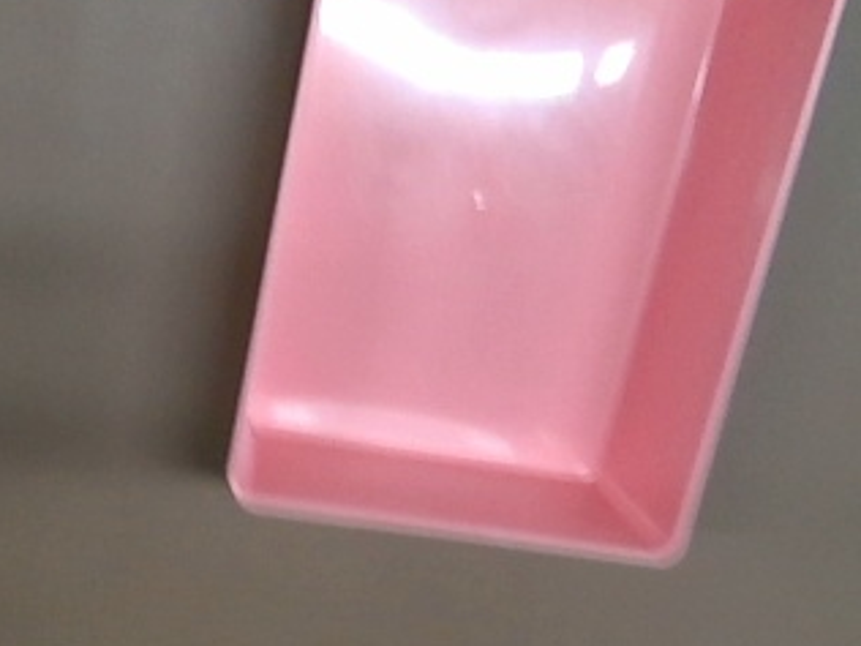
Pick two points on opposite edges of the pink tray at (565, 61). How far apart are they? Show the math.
True span ≈ 25.1 cm
Edges: (288, 149), (763, 263)
Apparent span = √((763 − 288)² + (263 − 149)²) = 488 px
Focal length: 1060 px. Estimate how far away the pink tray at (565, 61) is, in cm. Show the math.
Depth = focal length × true span ÷ apparent span = 1060 × 25.1 ÷ 488 = 54.5 cm
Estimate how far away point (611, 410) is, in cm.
63.1
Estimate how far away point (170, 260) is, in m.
0.587
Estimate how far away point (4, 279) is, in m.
0.583
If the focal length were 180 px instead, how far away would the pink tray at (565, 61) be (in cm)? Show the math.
Depth = focal length × true span ÷ apparent span = 180 × 25.1 ÷ 488 = 9.3 cm
